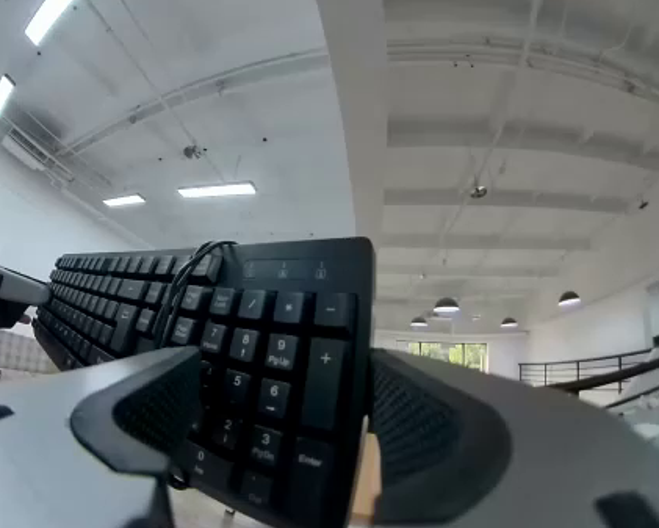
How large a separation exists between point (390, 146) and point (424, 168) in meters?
1.009

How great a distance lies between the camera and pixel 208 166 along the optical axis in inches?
133.01

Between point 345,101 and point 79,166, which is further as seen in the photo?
point 79,166

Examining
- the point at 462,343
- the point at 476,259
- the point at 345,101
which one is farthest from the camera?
the point at 462,343

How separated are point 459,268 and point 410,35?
6042 millimetres

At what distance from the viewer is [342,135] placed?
9.328ft

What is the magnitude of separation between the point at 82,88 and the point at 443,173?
17.505 feet

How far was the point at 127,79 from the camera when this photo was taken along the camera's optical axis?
1.547 metres

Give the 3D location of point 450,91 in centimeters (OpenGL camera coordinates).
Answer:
(135.8, 174.0, -203.4)

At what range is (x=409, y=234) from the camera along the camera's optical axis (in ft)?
17.296

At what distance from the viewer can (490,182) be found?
3.444 meters

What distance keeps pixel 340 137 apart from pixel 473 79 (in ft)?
5.615

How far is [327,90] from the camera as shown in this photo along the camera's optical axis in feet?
7.175

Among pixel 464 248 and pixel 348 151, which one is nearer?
pixel 348 151

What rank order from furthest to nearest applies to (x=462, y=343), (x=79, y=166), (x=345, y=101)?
1. (x=462, y=343)
2. (x=79, y=166)
3. (x=345, y=101)

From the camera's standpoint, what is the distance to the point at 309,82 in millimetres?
2077

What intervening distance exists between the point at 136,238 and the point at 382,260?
21.645 ft

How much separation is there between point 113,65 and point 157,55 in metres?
0.632

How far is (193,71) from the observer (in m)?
1.662

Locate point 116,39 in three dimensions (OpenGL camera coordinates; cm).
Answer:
(-202.6, 222.7, -108.7)

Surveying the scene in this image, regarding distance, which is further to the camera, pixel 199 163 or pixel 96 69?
pixel 199 163

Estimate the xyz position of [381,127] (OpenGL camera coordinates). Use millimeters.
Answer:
(265, 630, -1009)

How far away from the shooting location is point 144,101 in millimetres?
1891
